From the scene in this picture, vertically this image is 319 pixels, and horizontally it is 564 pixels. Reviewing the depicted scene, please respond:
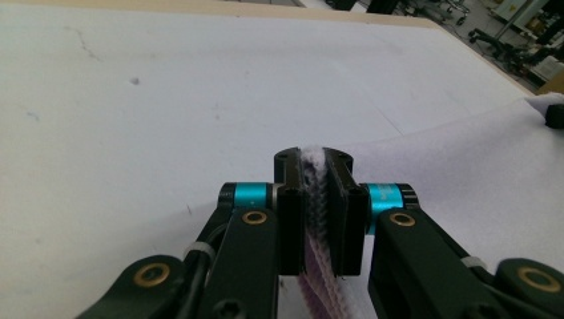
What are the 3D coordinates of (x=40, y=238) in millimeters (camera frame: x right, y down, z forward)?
(-98, 32, 116)

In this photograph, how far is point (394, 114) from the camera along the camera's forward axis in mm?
266

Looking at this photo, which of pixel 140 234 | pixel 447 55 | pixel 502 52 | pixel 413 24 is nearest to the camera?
pixel 140 234

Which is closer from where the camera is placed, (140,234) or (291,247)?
(291,247)

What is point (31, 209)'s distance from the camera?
0.399 feet

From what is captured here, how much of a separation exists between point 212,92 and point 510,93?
0.43m

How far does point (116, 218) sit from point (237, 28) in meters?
0.21

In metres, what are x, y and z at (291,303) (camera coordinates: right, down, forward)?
(0.004, 0.065, 0.130)

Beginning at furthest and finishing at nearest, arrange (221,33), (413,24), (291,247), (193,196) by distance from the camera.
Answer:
(413,24), (221,33), (193,196), (291,247)

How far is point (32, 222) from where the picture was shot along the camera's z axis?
119mm

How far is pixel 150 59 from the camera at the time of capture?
0.21m

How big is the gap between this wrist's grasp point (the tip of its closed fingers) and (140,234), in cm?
7.9

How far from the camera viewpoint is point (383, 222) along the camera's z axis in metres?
0.07

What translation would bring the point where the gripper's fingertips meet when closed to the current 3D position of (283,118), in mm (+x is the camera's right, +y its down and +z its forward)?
(-8, -37, 99)

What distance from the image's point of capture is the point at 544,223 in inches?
8.23

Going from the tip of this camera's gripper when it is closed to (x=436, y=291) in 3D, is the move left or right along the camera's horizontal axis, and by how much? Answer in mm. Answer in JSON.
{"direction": "right", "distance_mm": 17}

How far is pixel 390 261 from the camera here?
6.4 centimetres

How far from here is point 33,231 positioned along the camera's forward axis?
0.382ft

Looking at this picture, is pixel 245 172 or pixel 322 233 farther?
pixel 245 172

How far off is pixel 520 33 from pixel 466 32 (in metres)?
0.81

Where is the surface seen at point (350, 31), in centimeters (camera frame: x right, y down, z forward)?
(8.6, -16.3, 36.4)

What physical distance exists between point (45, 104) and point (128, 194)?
75 millimetres

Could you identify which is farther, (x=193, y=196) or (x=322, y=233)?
(x=193, y=196)

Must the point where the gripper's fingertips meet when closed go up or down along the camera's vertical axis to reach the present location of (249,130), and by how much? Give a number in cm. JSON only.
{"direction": "up", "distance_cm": 2.7}

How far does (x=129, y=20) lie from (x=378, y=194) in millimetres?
244

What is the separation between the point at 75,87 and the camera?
0.560 feet

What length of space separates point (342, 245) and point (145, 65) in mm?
189
